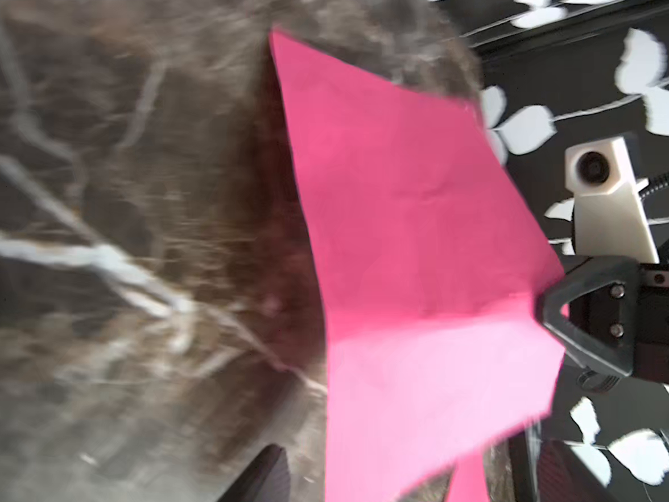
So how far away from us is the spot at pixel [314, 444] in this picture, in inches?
Roughly 7.5in

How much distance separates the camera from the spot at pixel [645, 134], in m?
Roughly 0.547m

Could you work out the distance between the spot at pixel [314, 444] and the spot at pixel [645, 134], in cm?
Roughly 69.0cm

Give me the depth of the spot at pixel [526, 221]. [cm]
Roughly 20.2cm

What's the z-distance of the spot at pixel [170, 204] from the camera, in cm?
Roughly 14.2cm

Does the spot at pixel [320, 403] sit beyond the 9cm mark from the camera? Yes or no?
Yes

